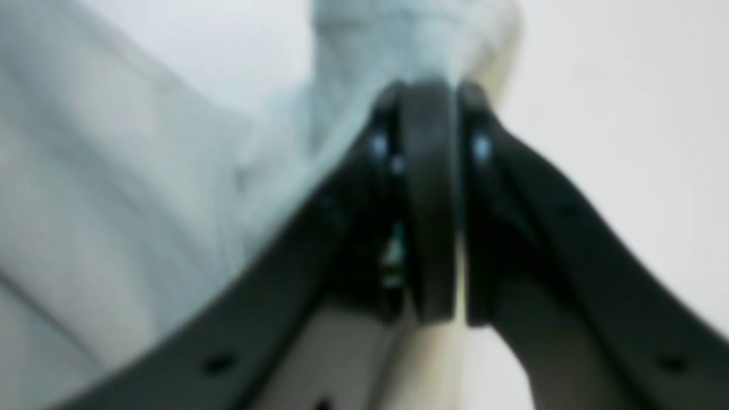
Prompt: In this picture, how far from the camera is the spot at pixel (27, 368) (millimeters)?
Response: 190 mm

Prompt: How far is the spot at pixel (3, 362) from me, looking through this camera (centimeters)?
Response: 19.0 cm

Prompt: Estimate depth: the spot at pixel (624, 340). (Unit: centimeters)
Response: 5.9 cm

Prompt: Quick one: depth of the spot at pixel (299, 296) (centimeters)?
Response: 7.1 cm

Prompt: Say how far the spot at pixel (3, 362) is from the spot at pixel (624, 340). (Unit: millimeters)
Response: 189 mm

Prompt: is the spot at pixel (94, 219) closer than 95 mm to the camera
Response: No

